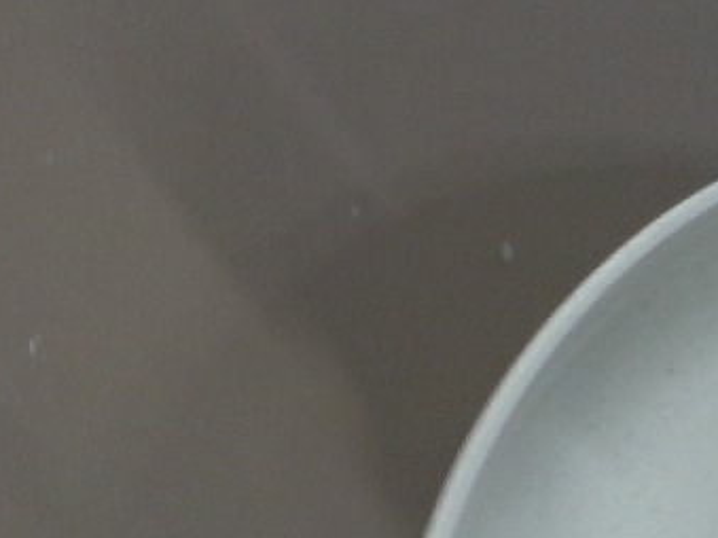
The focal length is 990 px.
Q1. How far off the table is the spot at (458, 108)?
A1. 0.0 centimetres.

